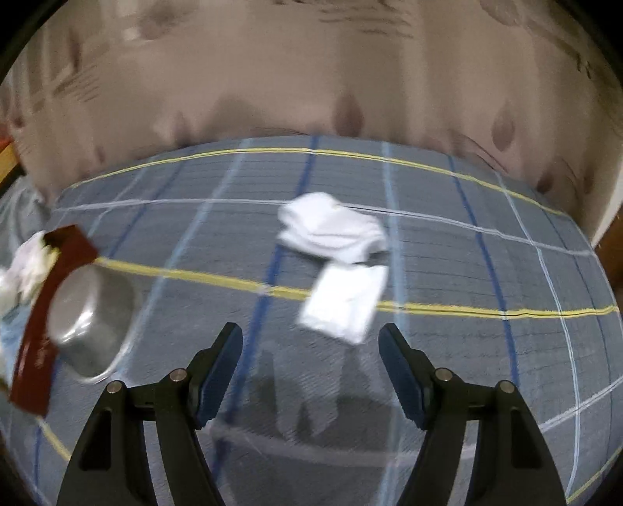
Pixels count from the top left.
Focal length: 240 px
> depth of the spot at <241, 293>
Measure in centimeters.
I'd estimate 18.4 cm.
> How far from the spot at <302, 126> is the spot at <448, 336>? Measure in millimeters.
~339 mm
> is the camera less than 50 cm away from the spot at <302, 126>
yes
